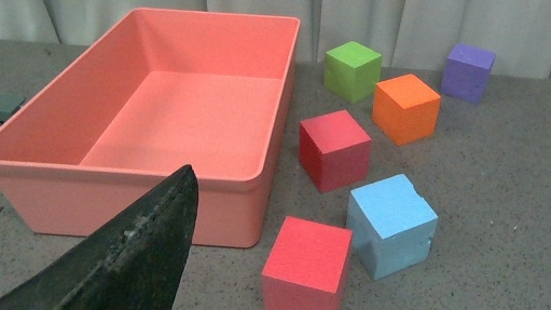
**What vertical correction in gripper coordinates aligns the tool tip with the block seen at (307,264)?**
The up/down move of the end effector in its own frame that lines it up with the block seen at (307,264) is 20.5 cm down.

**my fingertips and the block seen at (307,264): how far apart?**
Right now, the block seen at (307,264) is 25.3 cm from the gripper tips.

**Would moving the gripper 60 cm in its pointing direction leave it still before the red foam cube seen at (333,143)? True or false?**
false

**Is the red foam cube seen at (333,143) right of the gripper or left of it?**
Horizontally, the red foam cube seen at (333,143) is offset from the gripper to the left.

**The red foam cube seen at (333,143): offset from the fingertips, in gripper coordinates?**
The hand-frame displacement from the fingertips to the red foam cube seen at (333,143) is 1.1 cm to the left, 19.5 cm down and 29.2 cm forward.

